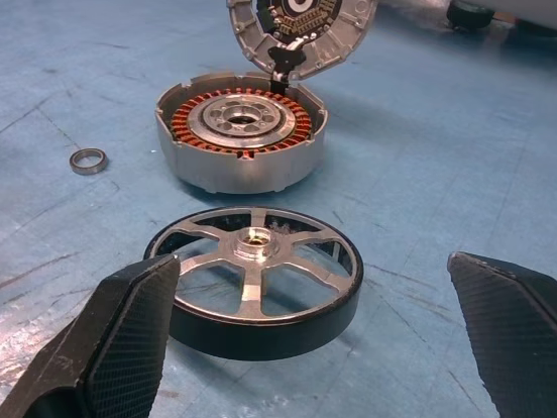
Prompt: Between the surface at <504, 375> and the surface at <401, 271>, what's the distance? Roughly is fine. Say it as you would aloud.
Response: eleven centimetres

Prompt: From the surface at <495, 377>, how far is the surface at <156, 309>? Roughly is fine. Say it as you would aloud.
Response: seven centimetres

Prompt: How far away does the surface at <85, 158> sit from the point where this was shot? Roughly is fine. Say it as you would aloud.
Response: twenty-three centimetres

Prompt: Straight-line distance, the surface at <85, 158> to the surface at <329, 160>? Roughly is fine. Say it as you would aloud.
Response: fourteen centimetres

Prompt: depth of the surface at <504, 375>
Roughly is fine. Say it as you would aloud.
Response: eight centimetres

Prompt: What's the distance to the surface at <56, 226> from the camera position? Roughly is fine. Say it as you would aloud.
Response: nineteen centimetres

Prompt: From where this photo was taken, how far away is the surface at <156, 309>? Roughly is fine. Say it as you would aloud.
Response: nine centimetres

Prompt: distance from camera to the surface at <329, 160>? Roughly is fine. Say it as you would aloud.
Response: twenty-five centimetres

